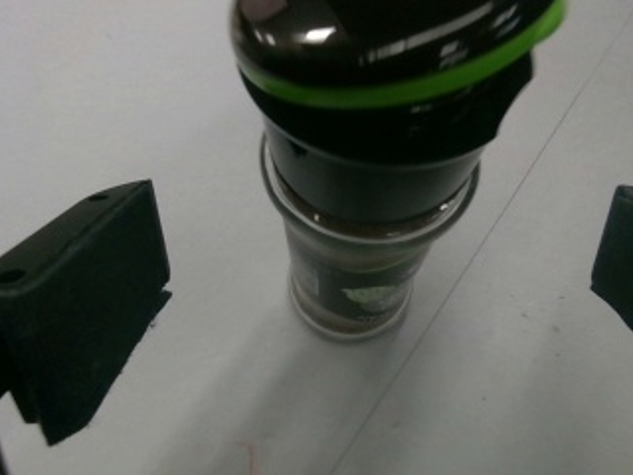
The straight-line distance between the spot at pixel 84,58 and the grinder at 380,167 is 198 millimetres.
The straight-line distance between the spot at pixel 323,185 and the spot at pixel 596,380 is 128 millimetres.
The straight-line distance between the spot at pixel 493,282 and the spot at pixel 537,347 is 26 millimetres.
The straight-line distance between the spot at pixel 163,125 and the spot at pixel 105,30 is 66 millimetres.
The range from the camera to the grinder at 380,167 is 56 millimetres.
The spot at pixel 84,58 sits 202 millimetres from the camera.
